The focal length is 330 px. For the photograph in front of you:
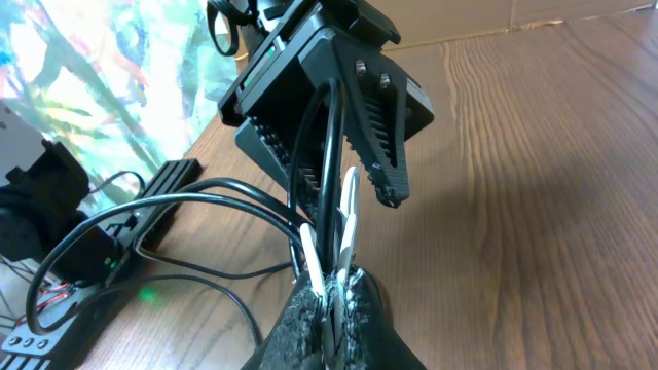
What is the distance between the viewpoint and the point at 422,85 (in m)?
0.57

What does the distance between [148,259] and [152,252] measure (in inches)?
0.40

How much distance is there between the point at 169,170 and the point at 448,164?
1.359 feet

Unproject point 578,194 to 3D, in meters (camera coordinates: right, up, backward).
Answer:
(0.248, -0.011, -0.325)

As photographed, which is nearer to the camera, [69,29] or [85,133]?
[69,29]

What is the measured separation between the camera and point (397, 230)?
0.35 meters

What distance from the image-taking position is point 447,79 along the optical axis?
1.832 feet

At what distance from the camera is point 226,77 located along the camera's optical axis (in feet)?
2.81

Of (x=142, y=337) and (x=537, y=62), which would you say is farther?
(x=537, y=62)

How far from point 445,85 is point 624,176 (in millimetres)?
284

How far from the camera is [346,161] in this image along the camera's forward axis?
458mm

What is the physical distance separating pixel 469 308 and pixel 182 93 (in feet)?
2.92

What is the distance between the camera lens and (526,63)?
0.54 m

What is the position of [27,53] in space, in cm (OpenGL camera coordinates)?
(-82.5, 35.8, -91.3)

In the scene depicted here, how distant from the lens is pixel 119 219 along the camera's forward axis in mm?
428

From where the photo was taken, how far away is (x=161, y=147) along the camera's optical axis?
1066 mm

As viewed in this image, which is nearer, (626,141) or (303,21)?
(303,21)
